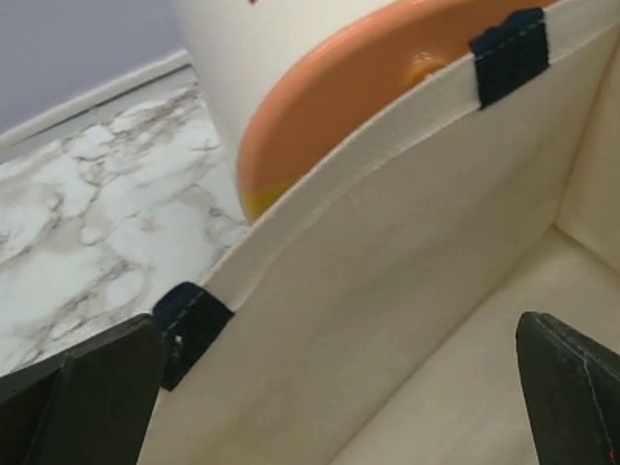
Q: Range to point (245, 392)?
[a] 0.457 m [b] 0.288 m
A: [b]
Q: Could you estimate how far point (6, 282) is from the camera?
[a] 0.360 m [b] 0.552 m
A: [b]
Q: i need the depth for point (250, 185)
[a] 0.687 m [b] 0.471 m [c] 0.323 m
A: [c]
